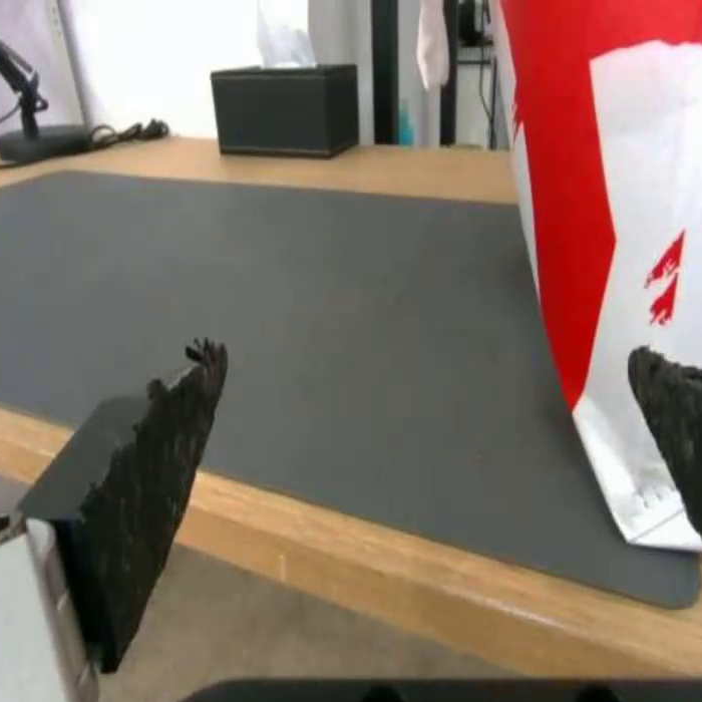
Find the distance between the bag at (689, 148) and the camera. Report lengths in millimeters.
153 millimeters

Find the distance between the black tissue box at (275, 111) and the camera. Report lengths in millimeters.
746 millimeters

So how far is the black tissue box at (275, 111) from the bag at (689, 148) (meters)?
0.695 meters

